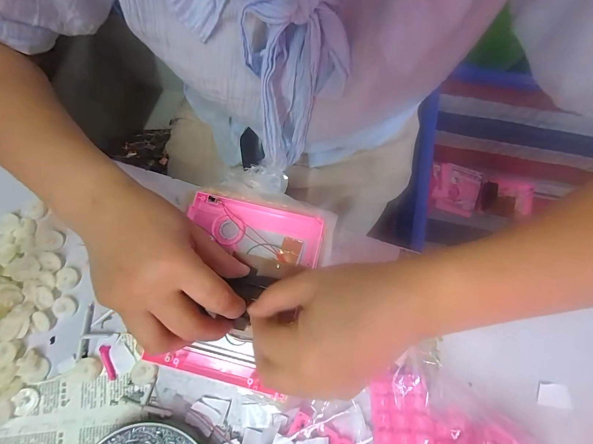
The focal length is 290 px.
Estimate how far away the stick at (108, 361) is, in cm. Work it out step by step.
Edges: (103, 345), (111, 380)
Real span ≈ 3.7 cm
Apparent span = sqrt((111 - 103)^2 + (380 - 345)^2) = 36 px
Distance = focal length * real span / apparent span = 290 * 3.7 / 36 = 29.8 cm
